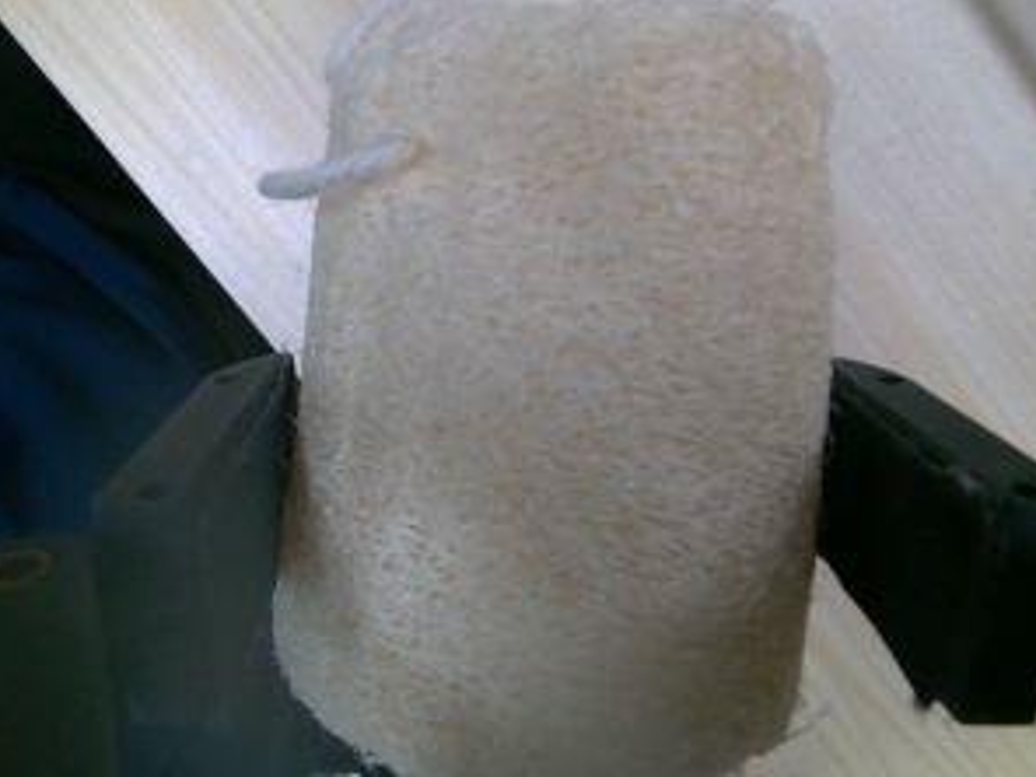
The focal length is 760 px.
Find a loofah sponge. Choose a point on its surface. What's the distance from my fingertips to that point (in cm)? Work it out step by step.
Where the fingertips would meet: at (538, 400), depth: about 11.2 cm
Loofah sponge: at (544, 593), depth: about 6.2 cm
Forward = object depth - fingertip depth = 6.2 - 11.2 = -5.0 cm
Right of the fingertips: about -0.3 cm
Down from the fingertips: about 1.3 cm
Distance = sqrt(forward^2 + right^2 + down^2) = sqrt((-5.0)^2 + (-0.3)^2 + 1.3^2) = 5.2 cm
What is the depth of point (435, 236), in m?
0.063
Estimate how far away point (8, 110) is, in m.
0.391
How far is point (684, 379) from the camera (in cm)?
6.0
